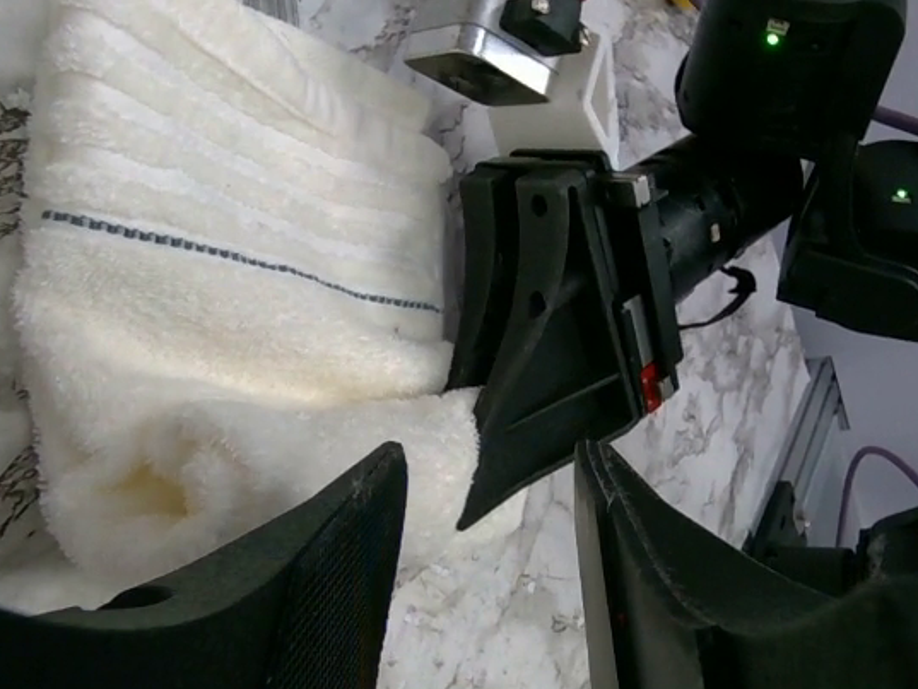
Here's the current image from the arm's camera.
**Sideways distance, fingertips to the cream-white terry cloth towel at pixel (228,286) in mm? No need to be exact.**
left 73

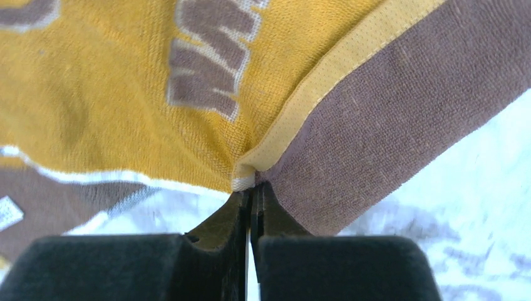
**Sideways distance, fingertips to the small sewn label in mm? No need to be exact.**
left 165

